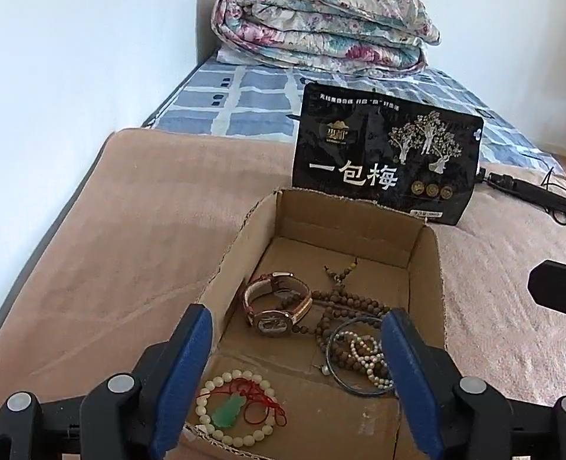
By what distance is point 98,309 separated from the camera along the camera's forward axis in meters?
0.296

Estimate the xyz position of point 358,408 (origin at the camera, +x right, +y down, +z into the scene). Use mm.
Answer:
(56, 134, 245)

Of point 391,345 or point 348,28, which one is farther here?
point 348,28

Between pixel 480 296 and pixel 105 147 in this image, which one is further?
pixel 105 147

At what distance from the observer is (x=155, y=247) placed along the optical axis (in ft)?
1.208

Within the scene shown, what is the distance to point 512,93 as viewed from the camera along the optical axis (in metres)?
1.554

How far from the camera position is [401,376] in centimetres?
9.3

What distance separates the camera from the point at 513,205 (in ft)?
1.719

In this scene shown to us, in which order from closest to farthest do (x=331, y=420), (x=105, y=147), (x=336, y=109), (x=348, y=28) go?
(x=331, y=420) → (x=336, y=109) → (x=105, y=147) → (x=348, y=28)

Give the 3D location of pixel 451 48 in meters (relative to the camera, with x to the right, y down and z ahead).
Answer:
(0.797, -0.860, 1.441)

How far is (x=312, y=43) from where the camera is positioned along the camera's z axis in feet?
3.386

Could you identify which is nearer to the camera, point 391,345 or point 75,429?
point 75,429

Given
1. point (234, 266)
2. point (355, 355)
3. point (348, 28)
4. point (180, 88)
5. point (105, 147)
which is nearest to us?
point (355, 355)

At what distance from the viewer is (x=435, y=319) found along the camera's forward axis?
0.853 feet

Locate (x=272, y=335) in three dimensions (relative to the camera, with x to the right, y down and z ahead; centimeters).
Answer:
(-0.9, 8.8, 29.6)

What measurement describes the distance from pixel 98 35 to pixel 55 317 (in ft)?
1.265

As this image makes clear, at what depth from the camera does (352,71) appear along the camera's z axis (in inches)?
43.13

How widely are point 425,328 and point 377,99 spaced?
0.268 meters

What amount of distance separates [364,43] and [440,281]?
1.026 meters

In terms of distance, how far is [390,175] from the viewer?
43.3cm

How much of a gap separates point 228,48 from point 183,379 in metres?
1.136

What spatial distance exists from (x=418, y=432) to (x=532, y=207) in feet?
2.004

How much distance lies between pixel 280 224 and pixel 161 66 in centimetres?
55.8
